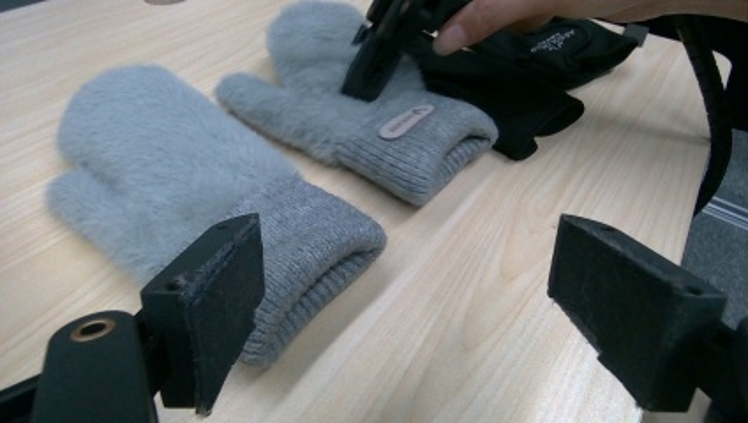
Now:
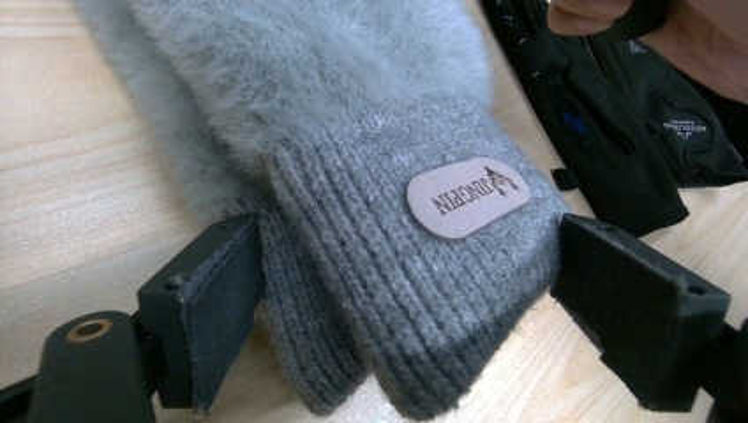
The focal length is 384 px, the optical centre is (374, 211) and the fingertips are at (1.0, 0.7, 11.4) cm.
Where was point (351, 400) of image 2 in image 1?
[308, 372]
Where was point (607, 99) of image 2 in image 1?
[471, 63]
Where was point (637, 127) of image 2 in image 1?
[505, 67]
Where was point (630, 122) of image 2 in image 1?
[496, 67]
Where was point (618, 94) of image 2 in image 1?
[481, 54]
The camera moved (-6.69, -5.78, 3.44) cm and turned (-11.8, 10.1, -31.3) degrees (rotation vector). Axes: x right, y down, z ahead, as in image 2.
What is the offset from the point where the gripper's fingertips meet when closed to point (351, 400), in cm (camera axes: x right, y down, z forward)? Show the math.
In image 1: (308, 372)
Lens distortion: small
Corrected for the turn = (308, 372) rotated by (11.8, -10.1, 31.3) degrees = (188, 221)
Shift in y = 221 - 400 = -179 px
Pixels from centre = 221 - 211 = 10 px
Depth = (focal length * move down - pixels from centre * move ahead) / shift = (384 * (-5.78) - 10 * 3.44) / (-179) = (-2219.52 - 34.4) / (-179) = -2253.92 / (-179) = 12.6 cm
Right of the camera = (x - centre x) * depth / focal length = (351 - 374) * 12.6 / 384 = -0.8 cm
Down from the camera = (y - centre y) * depth / focal length = (400 - 211) * 12.6 / 384 = 6.2 cm
Offset = (right, down, depth) - fingertips = (-0.8, 6.2, 12.6) - (1.0, 0.7, 11.4) = (-1.8, 5.5, 1.2) cm
Between the fingers? no
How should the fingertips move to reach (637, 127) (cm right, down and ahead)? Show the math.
In image 1: (505, 67)
Lens distortion: small
Corrected for the turn = (505, 67) rotated by (11.8, -10.1, 31.3) degrees = (520, 61)
Shift in x = 520 - 637 = -117 px
Pixels from centre = 520 - 374 = 146 px
Depth = (focal length * move right - pixels from centre * move ahead) / shift = (384 * (-6.69) - 146 * 3.44) / (-117) = (-2568.96 - 502.24) / (-117) = -3071.2 / (-117) = 26.2 cm
Right of the camera: about 18.2 cm
Down from the camera: about -5.8 cm
Offset = (right, down, depth) - fingertips = (18.2, -5.8, 26.2) - (1.0, 0.7, 11.4) = (17.2, -6.5, 14.8) cm
Between the fingers? no
